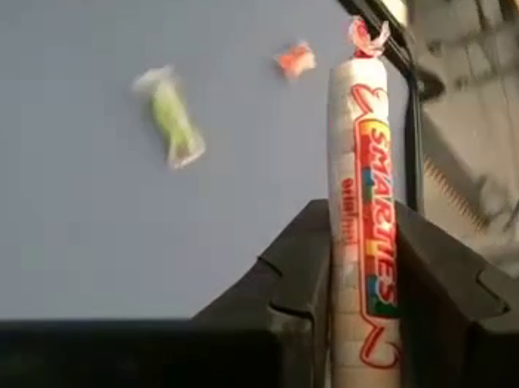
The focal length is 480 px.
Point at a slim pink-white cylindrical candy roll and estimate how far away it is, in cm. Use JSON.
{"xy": [367, 339], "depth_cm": 7.6}
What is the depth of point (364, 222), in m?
0.08
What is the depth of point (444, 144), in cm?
342.2
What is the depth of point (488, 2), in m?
3.68
